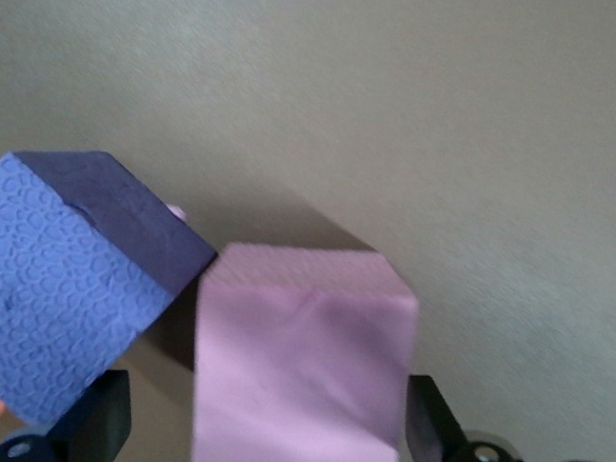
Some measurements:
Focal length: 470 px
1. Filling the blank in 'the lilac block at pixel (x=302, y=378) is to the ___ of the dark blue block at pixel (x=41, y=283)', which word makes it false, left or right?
Left
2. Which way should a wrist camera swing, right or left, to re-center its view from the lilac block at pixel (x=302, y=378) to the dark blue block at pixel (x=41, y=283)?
Left
